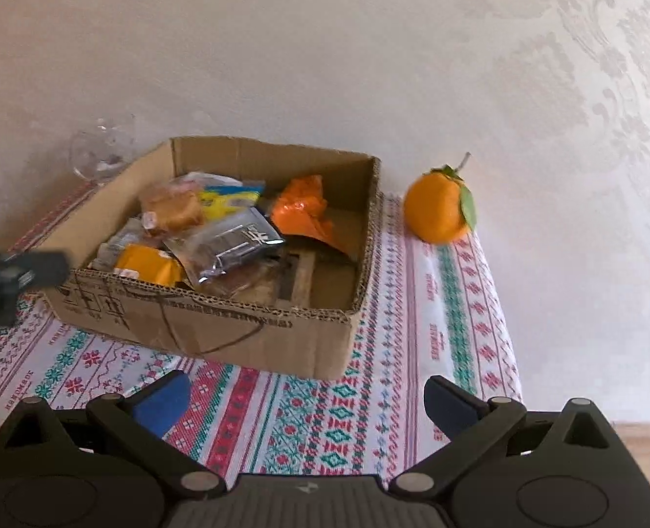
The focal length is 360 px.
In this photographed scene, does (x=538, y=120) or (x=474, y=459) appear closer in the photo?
(x=474, y=459)

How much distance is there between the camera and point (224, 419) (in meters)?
0.213

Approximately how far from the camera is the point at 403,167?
45.1 cm

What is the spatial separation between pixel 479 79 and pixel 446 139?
0.296 ft

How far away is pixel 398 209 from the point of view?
459mm

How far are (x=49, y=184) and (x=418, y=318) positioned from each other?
671 mm

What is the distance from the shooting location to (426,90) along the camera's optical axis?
15.28 inches

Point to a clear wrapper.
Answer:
(232,242)

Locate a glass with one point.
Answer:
[100,154]

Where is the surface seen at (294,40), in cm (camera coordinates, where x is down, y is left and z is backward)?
(-26.7, 3.2, -37.3)

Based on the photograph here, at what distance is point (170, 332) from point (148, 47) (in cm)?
40.1

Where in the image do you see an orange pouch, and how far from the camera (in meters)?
(302, 208), 0.330 meters

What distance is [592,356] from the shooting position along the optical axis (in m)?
0.587

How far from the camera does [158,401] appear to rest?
9.9 centimetres

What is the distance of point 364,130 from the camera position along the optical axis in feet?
1.412

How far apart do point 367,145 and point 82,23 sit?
46.2 centimetres

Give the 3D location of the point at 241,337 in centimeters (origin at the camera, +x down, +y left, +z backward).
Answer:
(4.4, 5.0, -21.4)

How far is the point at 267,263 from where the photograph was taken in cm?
27.6

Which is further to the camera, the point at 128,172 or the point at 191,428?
the point at 128,172
